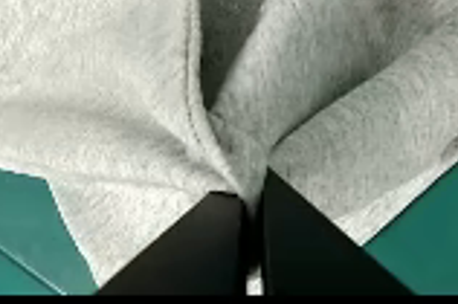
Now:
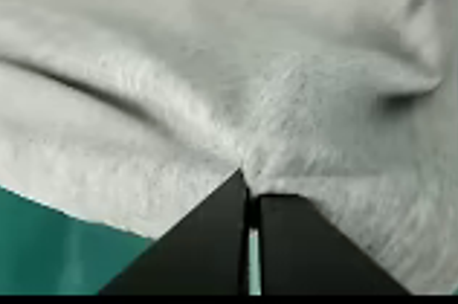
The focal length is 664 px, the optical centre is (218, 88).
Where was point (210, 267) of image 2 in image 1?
on the gripper
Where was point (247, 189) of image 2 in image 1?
on the gripper
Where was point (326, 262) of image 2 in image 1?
on the gripper
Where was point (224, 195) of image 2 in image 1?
on the gripper
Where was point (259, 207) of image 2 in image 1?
on the gripper
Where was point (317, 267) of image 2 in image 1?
on the gripper
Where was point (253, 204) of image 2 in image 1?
on the gripper
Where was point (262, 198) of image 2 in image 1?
on the gripper
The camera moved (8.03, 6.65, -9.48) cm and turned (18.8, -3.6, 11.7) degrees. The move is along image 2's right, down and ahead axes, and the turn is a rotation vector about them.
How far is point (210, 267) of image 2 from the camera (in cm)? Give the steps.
Same point in image 1: it moves with the camera, so can't triangulate
Estimated depth ≈ 11.2 cm
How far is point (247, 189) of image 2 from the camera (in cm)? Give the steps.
Same point in image 1: it moves with the camera, so can't triangulate
Estimated depth ≈ 15.1 cm
